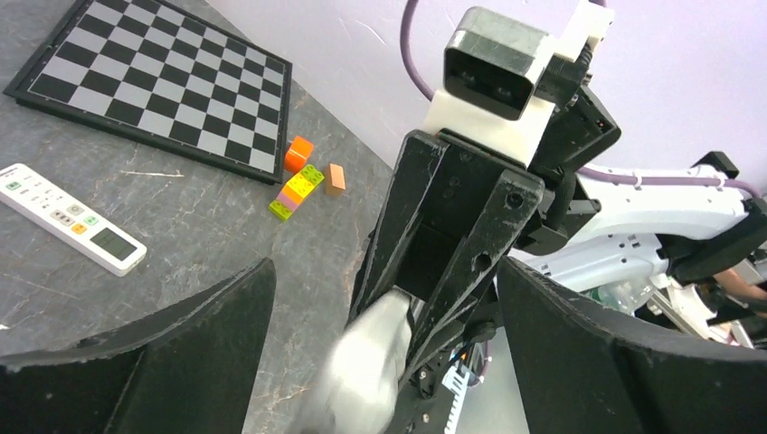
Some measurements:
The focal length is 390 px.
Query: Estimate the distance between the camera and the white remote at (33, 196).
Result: 380 millimetres or so.
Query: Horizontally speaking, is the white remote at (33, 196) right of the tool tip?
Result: No.
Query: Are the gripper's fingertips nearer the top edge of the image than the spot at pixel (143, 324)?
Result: Yes.
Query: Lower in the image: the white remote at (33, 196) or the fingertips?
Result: The fingertips are lower in the image.
